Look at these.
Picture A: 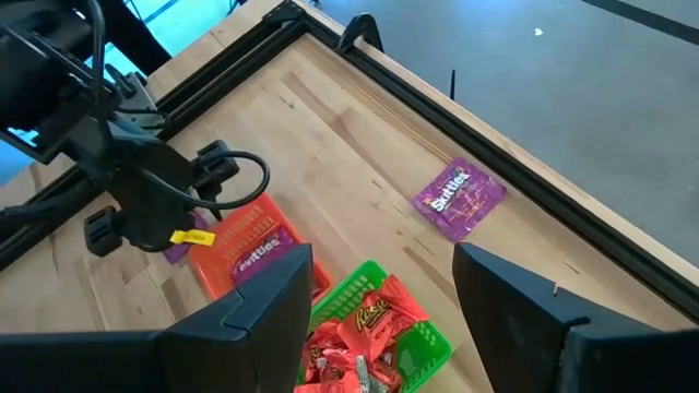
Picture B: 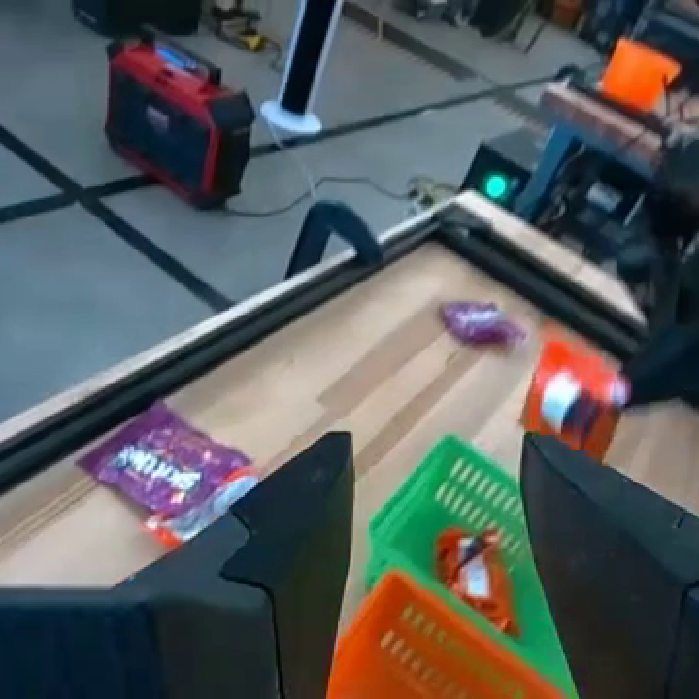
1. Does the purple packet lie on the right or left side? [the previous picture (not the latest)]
right
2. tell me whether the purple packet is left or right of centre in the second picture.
left
